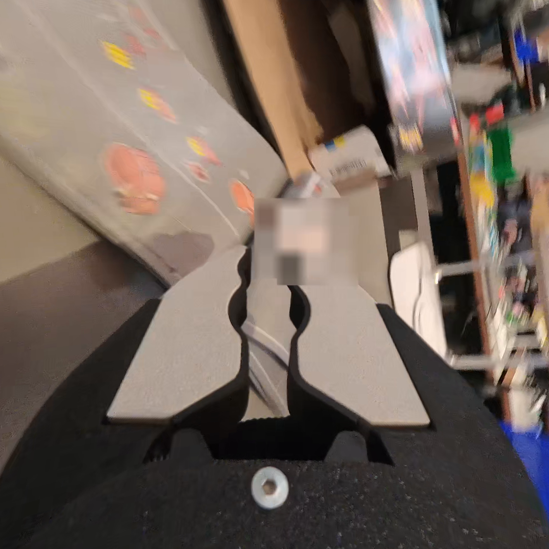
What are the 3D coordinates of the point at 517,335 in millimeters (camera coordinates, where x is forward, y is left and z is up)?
(1909, -1457, -364)

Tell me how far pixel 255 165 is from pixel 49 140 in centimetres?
11.8

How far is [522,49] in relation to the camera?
3.185m

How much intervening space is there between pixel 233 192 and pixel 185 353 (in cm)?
14.3

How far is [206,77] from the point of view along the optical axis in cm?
22.3

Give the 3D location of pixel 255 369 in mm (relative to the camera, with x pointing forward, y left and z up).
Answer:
(224, 15, -68)

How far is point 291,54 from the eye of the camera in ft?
0.970

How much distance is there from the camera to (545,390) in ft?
5.488

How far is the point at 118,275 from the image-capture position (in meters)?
0.167

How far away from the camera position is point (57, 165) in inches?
5.88

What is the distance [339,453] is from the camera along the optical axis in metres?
0.058

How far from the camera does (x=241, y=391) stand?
0.237 ft

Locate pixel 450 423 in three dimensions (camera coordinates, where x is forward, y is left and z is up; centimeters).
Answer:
(6.5, -3.6, -3.0)

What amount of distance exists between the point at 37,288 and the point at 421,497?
0.533ft

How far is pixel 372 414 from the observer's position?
66 millimetres

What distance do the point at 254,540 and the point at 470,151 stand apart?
6.014 ft

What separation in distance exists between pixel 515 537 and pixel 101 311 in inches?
6.66

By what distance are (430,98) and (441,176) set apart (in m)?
1.462
